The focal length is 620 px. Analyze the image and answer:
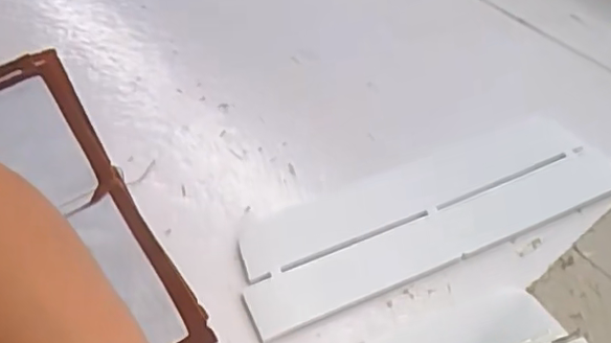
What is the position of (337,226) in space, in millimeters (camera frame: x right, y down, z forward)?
(18, 31, 346)

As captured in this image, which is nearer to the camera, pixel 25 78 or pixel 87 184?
pixel 87 184

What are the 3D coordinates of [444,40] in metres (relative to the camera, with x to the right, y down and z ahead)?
(0.099, -0.094, 0.446)

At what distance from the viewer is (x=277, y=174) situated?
382mm

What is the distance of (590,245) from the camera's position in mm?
337

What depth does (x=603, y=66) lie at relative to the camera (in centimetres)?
43.0

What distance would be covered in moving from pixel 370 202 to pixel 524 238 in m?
0.086

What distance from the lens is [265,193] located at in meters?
0.371

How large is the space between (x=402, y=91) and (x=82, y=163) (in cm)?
21.4

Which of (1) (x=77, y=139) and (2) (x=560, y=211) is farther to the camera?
(1) (x=77, y=139)

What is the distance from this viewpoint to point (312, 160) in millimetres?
387

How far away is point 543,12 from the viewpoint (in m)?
0.462

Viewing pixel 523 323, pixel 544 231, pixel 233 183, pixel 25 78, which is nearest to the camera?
pixel 523 323

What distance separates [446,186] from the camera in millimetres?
360

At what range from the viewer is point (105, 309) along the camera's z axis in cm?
23.2

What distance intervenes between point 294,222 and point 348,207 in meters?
0.032

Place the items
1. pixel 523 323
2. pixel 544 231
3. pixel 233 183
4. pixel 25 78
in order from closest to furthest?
pixel 523 323 < pixel 544 231 < pixel 233 183 < pixel 25 78

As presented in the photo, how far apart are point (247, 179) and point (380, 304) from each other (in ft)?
0.383

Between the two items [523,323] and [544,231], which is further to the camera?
[544,231]

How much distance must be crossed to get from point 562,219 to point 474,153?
0.063 m

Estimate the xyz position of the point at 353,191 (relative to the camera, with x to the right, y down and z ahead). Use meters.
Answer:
(0.028, 0.012, 0.365)

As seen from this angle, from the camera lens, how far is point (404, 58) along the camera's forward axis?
1.461ft

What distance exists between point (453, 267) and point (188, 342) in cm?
14.3
